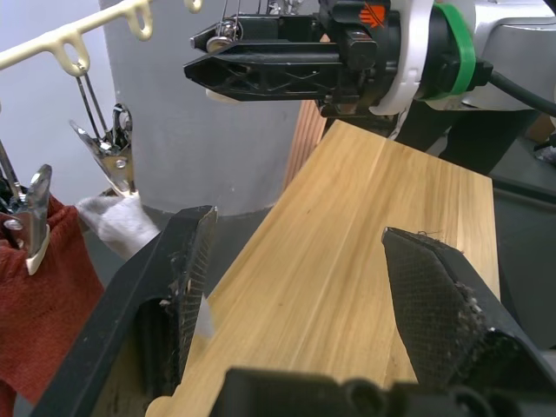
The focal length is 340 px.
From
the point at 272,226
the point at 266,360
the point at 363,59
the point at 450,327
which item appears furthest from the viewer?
the point at 272,226

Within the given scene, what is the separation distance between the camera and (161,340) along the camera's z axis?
6.6 cm

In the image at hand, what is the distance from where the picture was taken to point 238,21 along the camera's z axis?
17.6 cm

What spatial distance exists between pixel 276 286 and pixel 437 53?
249 millimetres

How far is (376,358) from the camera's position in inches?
12.30

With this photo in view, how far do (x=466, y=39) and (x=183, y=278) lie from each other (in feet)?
0.590

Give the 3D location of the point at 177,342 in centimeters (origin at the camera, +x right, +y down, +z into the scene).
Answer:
(-2.0, 2.7, 6.7)

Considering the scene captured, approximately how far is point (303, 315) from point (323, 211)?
0.489 ft

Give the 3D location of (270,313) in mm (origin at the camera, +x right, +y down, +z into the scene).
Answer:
(-8, 100, 323)

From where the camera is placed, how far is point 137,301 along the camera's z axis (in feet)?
0.202

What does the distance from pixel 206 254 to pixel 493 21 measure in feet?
0.639

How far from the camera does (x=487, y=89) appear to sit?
188 mm

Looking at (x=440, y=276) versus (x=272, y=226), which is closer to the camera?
(x=440, y=276)

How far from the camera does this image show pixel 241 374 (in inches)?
2.16

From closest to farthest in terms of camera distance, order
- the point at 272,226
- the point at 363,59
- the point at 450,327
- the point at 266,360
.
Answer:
the point at 450,327, the point at 363,59, the point at 266,360, the point at 272,226

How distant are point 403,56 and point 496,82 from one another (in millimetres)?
58

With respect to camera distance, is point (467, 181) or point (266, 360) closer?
point (266, 360)

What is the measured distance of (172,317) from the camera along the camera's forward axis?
0.064 m

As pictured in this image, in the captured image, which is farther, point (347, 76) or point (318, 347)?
point (318, 347)

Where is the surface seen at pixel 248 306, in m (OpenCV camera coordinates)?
(-0.028, 0.094, 0.324)

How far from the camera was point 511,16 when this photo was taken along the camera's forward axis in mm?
178

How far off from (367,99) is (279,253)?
22.4cm

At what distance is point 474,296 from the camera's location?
67 millimetres
